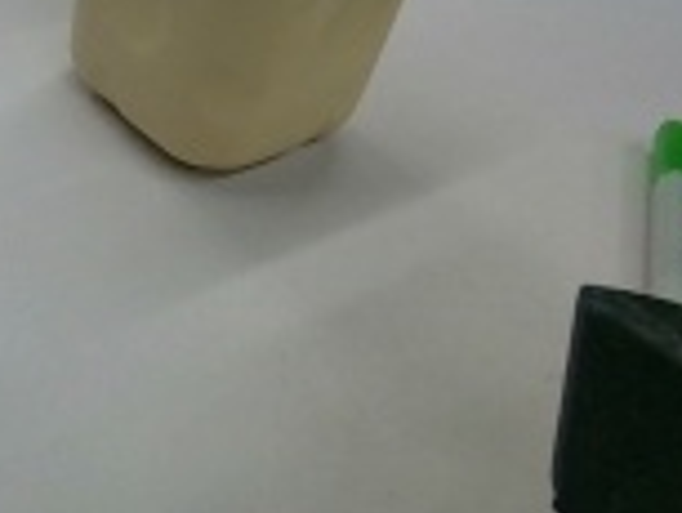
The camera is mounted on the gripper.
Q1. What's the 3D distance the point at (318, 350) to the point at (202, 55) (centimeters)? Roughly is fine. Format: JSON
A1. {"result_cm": 9}

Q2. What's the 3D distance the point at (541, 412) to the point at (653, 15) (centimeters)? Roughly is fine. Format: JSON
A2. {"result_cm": 32}

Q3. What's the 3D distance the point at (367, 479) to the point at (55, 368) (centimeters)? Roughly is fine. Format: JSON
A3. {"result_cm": 8}

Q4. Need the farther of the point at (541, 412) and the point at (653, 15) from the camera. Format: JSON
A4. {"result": "point at (653, 15)"}

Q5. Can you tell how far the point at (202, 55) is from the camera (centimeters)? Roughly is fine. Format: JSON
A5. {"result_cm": 28}

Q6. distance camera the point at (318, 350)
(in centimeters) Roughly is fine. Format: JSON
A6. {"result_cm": 27}

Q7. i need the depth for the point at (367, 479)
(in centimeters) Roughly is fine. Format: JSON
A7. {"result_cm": 24}

